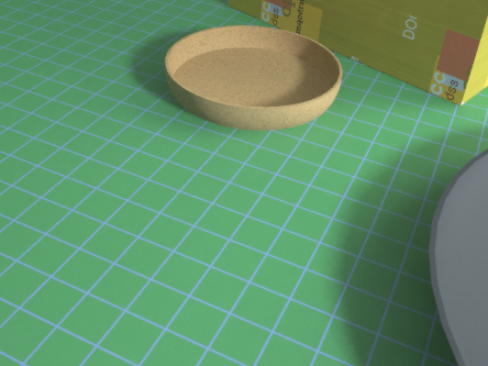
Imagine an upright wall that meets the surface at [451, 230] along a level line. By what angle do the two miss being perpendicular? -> about 37 deg
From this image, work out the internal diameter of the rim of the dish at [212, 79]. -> about 0.107 metres
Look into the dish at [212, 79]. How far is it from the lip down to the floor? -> about 0.015 metres
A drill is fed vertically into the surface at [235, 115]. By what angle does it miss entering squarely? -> about 83 deg
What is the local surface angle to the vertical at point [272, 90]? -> about 90 deg
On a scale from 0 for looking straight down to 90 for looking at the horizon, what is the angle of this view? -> about 51 deg
